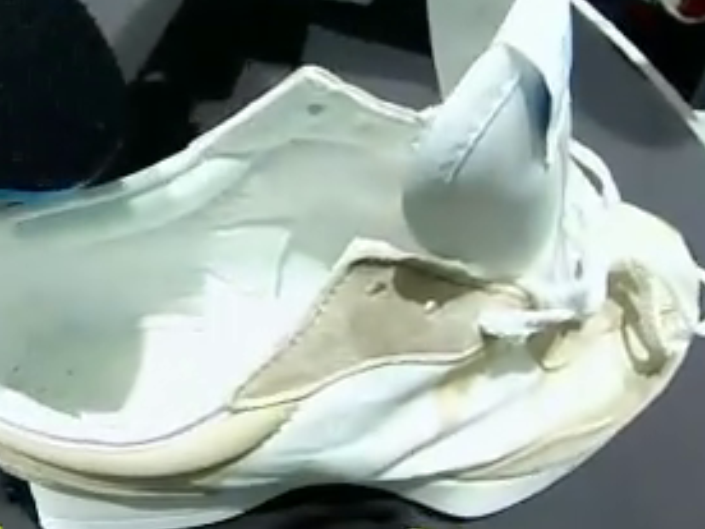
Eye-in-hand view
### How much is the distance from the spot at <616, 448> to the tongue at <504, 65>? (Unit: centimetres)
19.4 centimetres

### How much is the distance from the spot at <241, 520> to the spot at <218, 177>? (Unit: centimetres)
11.8 centimetres

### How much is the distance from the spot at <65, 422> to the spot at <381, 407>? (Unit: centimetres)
7.4 centimetres

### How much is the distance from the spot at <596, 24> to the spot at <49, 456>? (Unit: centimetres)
54.0 centimetres

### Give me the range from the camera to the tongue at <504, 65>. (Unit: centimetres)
7.5 centimetres

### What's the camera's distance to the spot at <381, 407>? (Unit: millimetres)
124 millimetres

